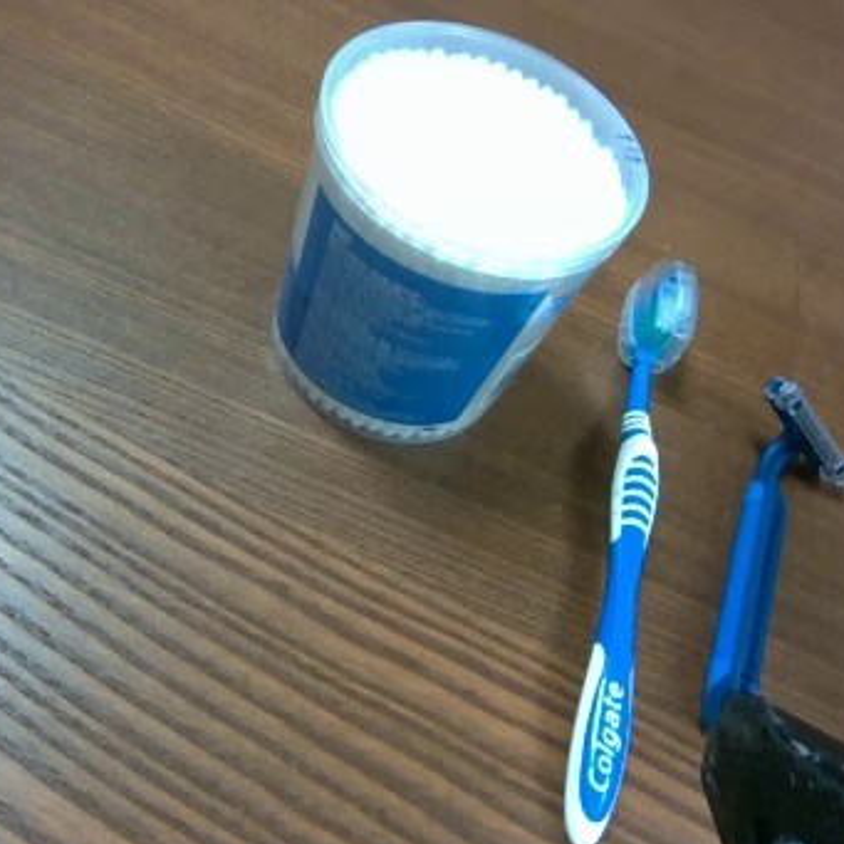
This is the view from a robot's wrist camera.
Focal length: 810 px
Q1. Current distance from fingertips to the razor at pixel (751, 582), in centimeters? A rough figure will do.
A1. ~19 cm

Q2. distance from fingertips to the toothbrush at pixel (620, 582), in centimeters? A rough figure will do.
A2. ~15 cm

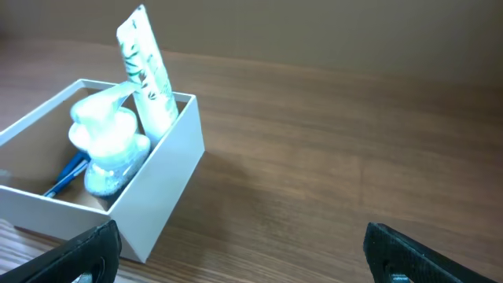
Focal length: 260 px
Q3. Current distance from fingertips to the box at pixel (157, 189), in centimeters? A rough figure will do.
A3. ~21 cm

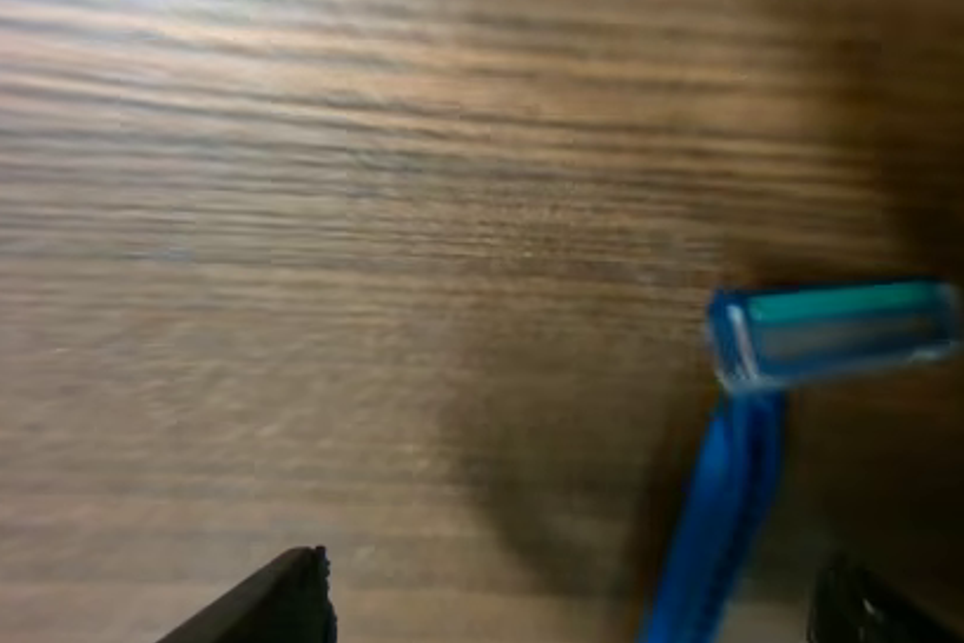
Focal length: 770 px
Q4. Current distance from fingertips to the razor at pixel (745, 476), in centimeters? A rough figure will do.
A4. ~4 cm

